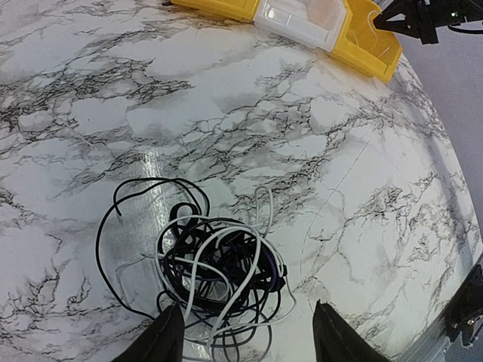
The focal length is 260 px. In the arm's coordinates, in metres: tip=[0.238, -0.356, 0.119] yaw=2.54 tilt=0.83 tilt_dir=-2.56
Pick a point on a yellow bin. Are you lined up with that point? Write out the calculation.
Yellow bin: pixel (240, 10)
Spot straight below the gripper: (207, 298)
Error right in the image ≈ 0.025 m
Error up in the image ≈ 0.314 m
Image right, in the arm's axes = (cos(yaw), sin(yaw)) = (cos(2.54), sin(2.54)) = (-0.824, 0.566)
Image up, in the arm's axes = (-sin(yaw), cos(yaw)) = (-0.566, -0.824)
Move = error right × image right + error up × image up = 0.025 × (-0.824, 0.566) + 0.314 × (-0.566, -0.824) = (-0.198, -0.245) m
Goal = tip + move = (0.238, -0.356) + (-0.198, -0.245) = (0.040, -0.601) m
Distance to move = √((-0.198)² + (-0.245)²) = 0.315 m
Lined up (within 0.02 m)? 0.315 ≥ 0.02, so no
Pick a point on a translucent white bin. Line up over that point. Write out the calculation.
Translucent white bin: pixel (312, 26)
Spot straight below the gripper: (207, 298)
Error right in the image ≈ 0.124 m
Error up in the image ≈ 0.317 m
Image right, in the arm's axes = (cos(yaw), sin(yaw)) = (cos(2.54), sin(2.54)) = (-0.824, 0.566)
Image up, in the arm's axes = (-sin(yaw), cos(yaw)) = (-0.566, -0.824)
Move = error right × image right + error up × image up = 0.124 × (-0.824, 0.566) + 0.317 × (-0.566, -0.824) = (-0.282, -0.191) m
Goal = tip + move = (0.238, -0.356) + (-0.282, -0.191) = (-0.044, -0.547) m
Distance to move = √((-0.282)² + (-0.191)²) = 0.341 m
Lined up before moving (within 0.02 m)? 0.341 ≥ 0.02, so no
